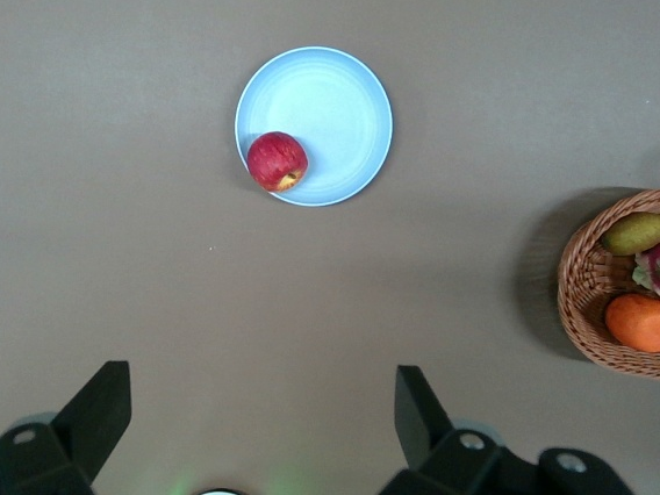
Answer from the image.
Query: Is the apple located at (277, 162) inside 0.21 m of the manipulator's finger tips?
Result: no
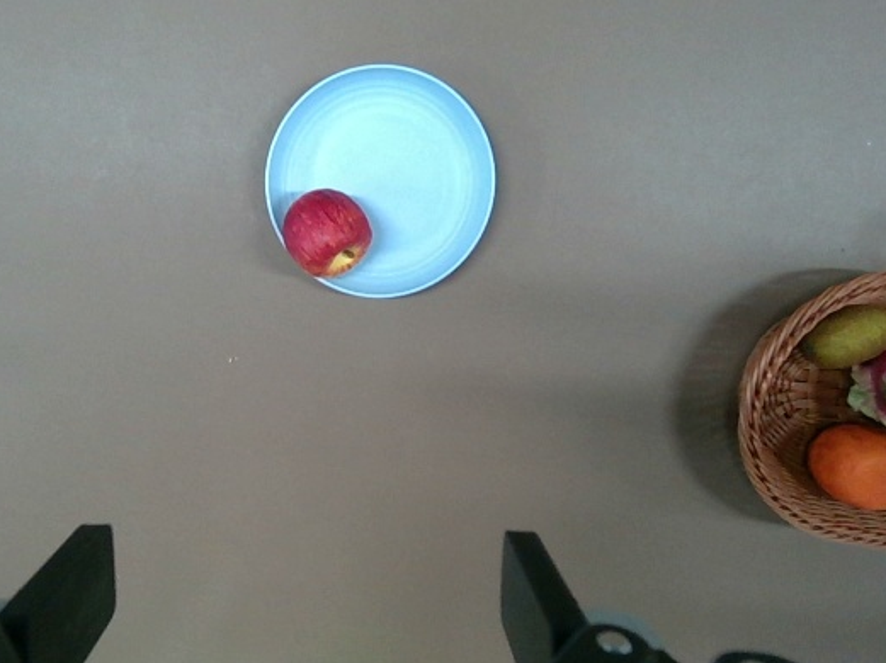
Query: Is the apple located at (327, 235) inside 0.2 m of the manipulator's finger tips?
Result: no
